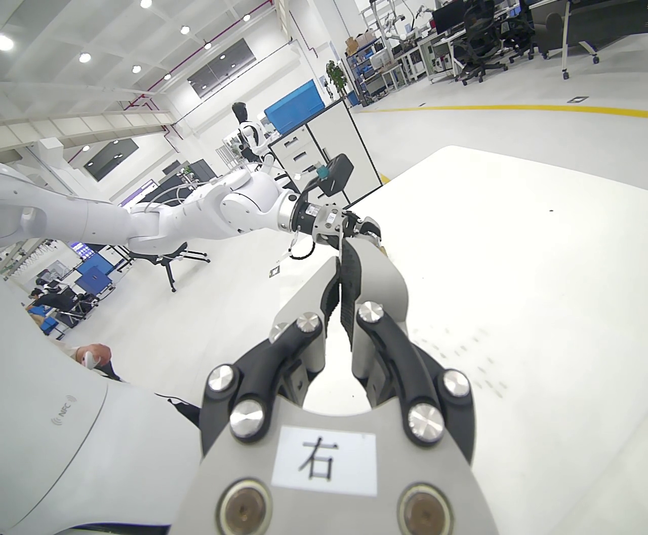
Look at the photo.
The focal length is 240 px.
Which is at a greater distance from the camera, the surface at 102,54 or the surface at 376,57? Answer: the surface at 376,57
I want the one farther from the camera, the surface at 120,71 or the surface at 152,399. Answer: the surface at 120,71
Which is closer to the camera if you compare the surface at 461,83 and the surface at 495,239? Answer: the surface at 495,239
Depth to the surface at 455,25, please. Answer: approx. 3.77 m
